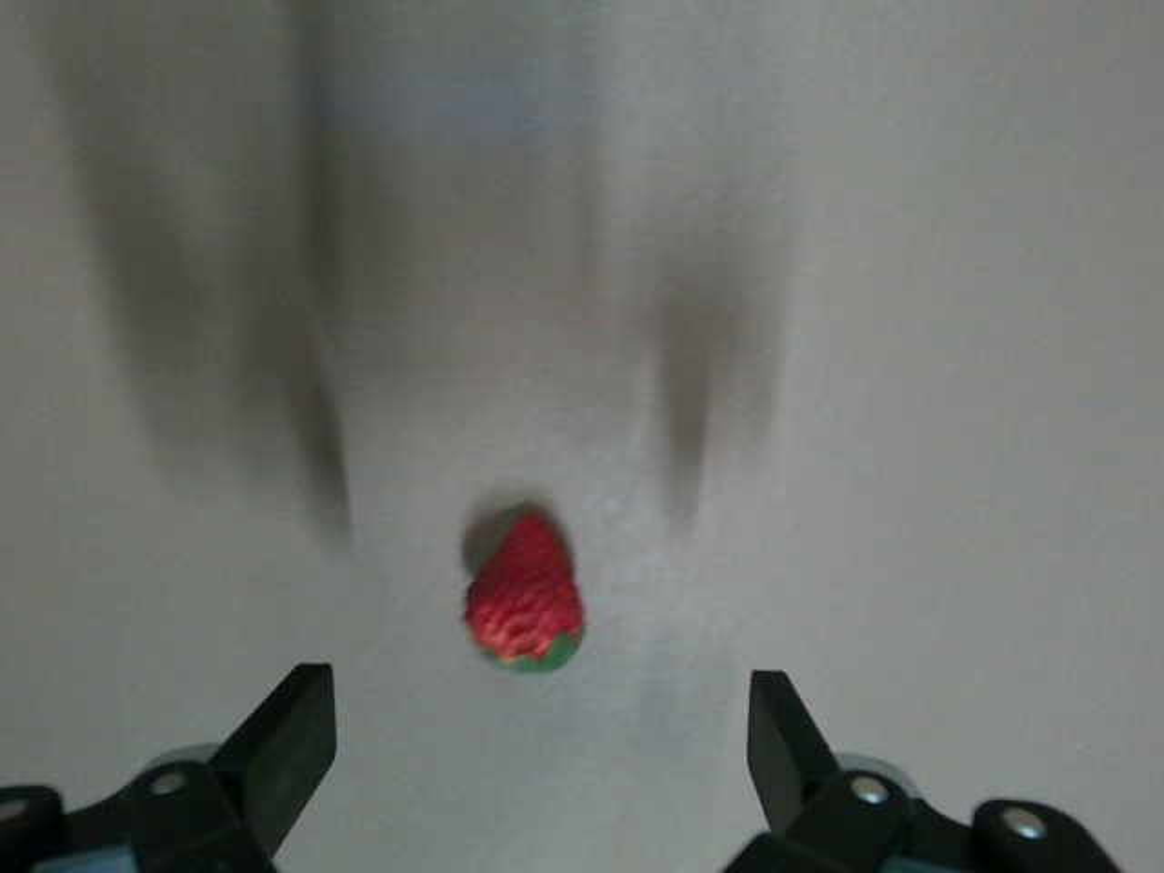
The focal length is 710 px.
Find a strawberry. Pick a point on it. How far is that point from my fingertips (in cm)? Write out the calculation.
Where the fingertips would meet: at (543, 710), depth ~ 16.4 cm
Strawberry: at (522, 604), depth ~ 17.0 cm
Forward = object depth - fingertip depth = 17.0 - 16.4 = 0.6 cm
Right of the fingertips ~ -0.5 cm
Down from the fingertips ~ -2.4 cm
Distance = sqrt(forward**2 + right**2 + down**2) = sqrt(0.6**2 + (-0.5)**2 + (-2.4)**2) = 2.5 cm
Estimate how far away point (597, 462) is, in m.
0.18
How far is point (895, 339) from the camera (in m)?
0.17
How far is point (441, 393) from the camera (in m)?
0.17
